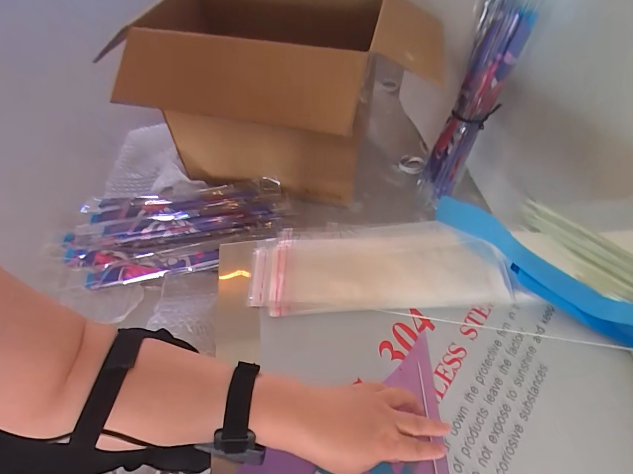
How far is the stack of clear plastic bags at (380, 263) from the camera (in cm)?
51.5
